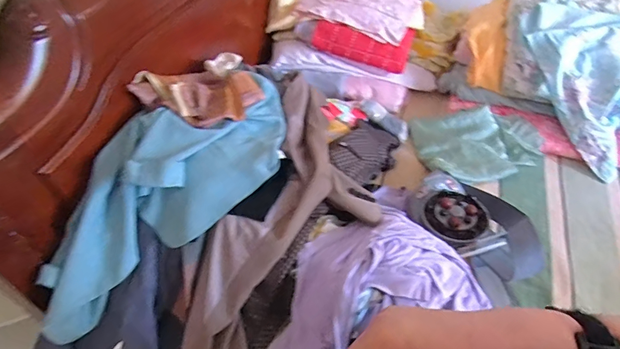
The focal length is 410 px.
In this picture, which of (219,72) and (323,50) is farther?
(323,50)

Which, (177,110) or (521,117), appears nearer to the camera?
(177,110)

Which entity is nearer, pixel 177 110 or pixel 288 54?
pixel 177 110

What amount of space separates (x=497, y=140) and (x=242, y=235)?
2.754 ft

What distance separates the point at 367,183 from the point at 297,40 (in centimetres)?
56.9

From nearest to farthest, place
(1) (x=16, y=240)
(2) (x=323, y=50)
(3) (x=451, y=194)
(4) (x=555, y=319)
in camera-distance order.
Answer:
(4) (x=555, y=319) → (1) (x=16, y=240) → (3) (x=451, y=194) → (2) (x=323, y=50)

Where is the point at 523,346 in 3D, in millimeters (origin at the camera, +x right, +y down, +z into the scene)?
(157, 126, 301)

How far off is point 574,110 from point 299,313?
95.7 centimetres

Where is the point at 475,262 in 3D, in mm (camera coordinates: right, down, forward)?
(402, 214, 996)

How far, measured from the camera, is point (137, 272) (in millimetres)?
912

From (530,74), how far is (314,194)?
2.511 ft

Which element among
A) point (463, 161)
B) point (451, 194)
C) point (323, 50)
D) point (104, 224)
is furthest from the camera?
point (323, 50)

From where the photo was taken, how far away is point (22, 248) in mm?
818

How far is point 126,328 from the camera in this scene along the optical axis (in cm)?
90.0

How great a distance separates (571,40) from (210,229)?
1138mm

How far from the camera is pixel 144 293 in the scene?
2.990ft

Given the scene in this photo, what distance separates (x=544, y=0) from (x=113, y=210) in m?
1.41

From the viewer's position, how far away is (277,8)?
1.43 meters

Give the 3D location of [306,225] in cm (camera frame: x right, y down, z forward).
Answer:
(-0.9, 11.4, 92.4)

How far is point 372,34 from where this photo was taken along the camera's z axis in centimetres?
134.1

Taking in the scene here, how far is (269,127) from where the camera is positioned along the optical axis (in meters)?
1.03

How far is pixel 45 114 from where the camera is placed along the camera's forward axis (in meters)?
0.83

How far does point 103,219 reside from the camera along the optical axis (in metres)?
0.89
